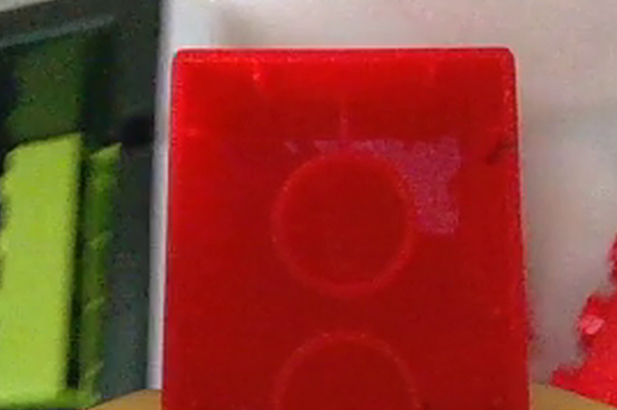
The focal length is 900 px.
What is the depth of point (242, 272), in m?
0.078
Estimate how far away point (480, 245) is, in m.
0.077
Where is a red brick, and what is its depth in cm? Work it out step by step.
Position in the image: (344, 325)
Opposite edges: (164, 347), (526, 347)
Size in pixels = 526 - 164 = 362 px
Real size ≈ 3.0 cm
Depth = focal length * real size / size in pixels = 900 * 3.0 / 362 = 7.5 cm
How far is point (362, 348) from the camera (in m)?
0.076
